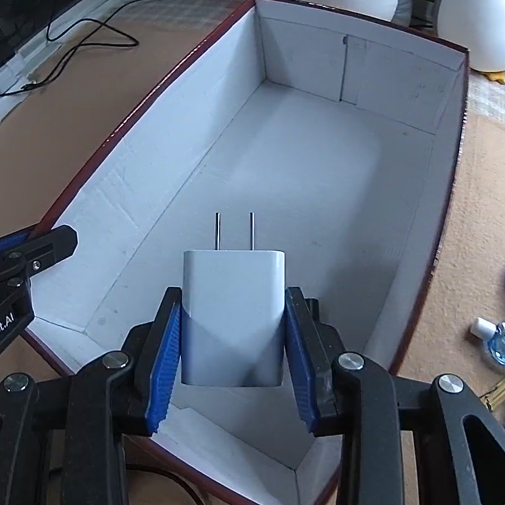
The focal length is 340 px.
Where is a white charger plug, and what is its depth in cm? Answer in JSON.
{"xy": [232, 289], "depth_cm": 10.9}
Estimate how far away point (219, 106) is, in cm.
28.4
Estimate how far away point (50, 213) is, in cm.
16.8
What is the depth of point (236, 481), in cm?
10.6
